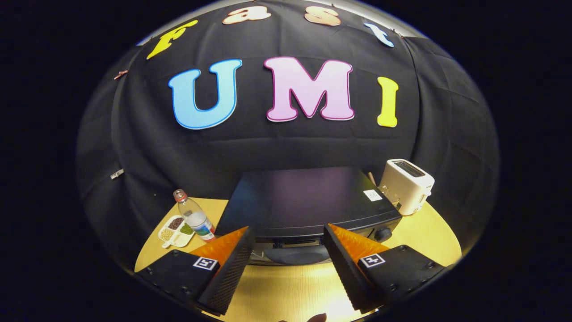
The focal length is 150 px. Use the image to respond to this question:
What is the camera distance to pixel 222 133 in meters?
0.52

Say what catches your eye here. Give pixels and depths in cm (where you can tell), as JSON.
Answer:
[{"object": "white two-slot toaster", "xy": [405, 186], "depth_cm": 39.7}, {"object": "small white divided dish", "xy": [175, 233], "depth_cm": 32.9}, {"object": "wooden table", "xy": [290, 286]}, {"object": "black toaster oven", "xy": [308, 201], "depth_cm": 26.7}, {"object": "door handle", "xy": [292, 255]}, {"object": "clear plastic bottle", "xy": [195, 217]}]

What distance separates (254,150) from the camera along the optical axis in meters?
0.57

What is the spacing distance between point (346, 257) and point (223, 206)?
527 mm

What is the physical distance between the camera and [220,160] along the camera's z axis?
22.31 inches

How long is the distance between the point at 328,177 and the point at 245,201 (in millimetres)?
205

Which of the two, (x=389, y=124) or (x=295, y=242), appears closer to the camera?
(x=295, y=242)

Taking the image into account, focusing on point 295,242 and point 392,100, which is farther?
point 392,100

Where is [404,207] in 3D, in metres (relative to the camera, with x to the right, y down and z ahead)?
(0.415, 0.168, 0.392)

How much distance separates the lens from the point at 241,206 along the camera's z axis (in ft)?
0.85

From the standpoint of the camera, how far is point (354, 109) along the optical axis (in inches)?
21.42

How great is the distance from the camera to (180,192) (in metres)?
0.26

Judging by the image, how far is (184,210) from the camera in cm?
25.6

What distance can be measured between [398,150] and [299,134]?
0.61 m

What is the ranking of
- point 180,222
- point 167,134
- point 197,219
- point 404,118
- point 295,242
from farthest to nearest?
point 404,118 > point 167,134 > point 180,222 > point 197,219 > point 295,242

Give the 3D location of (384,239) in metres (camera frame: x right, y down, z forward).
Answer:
(0.183, 0.160, 0.204)

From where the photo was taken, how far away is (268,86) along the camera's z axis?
461mm

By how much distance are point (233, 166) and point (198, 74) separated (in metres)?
0.48
